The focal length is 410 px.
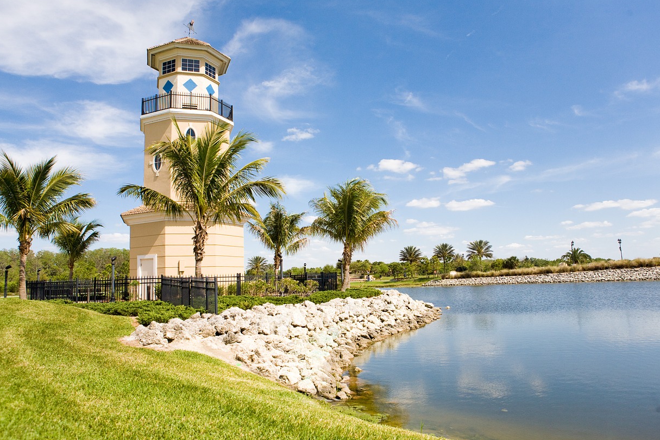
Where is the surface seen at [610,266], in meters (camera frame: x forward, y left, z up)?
(55.21, -37.71, -6.33)

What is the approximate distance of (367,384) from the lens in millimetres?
10528

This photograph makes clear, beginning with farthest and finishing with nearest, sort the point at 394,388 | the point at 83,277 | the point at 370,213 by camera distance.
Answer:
the point at 83,277
the point at 370,213
the point at 394,388

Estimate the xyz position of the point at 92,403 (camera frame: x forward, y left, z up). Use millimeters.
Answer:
(5083, 2901, -2241)

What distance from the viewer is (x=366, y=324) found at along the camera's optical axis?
1791cm

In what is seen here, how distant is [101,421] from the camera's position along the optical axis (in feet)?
15.1

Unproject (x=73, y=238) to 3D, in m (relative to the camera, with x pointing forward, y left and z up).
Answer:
(27.53, 16.99, -1.24)

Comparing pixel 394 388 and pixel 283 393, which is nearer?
pixel 283 393

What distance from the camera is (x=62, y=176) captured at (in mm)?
18676

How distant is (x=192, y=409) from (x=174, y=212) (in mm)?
13775

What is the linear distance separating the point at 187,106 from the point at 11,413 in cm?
1948

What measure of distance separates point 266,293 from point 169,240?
5.38 metres

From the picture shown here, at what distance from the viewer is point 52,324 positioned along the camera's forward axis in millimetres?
10138

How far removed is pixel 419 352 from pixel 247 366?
7028 mm

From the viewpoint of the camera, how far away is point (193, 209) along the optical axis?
1912 centimetres

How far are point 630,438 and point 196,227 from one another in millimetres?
14613

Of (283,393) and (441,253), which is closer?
(283,393)

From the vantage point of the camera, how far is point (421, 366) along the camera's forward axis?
482 inches

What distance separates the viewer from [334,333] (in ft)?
50.7

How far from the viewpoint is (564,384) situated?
9965 millimetres

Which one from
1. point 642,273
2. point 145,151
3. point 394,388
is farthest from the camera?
point 642,273

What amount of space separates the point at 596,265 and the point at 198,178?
58681mm

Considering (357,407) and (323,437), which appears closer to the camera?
(323,437)
